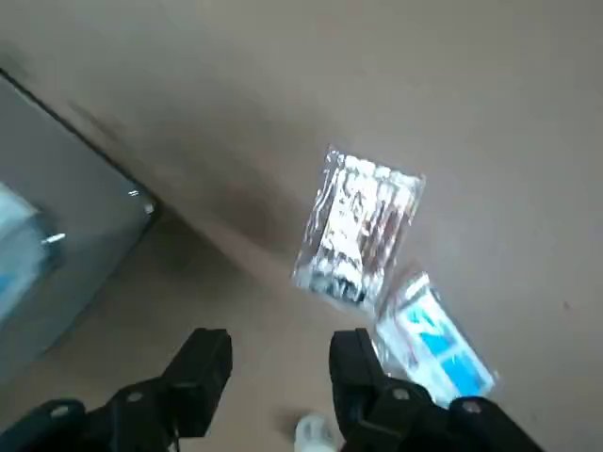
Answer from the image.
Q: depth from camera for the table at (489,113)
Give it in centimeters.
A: Somewhere near 25.5 cm.
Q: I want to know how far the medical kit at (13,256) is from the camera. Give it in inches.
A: About 6.1 in.
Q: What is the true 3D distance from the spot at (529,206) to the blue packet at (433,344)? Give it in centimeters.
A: About 12.7 cm apart.
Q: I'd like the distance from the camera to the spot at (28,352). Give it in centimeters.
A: 24.3 cm.
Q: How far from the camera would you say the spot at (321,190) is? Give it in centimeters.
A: 26.6 cm, roughly.
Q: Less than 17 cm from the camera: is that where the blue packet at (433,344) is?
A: No.
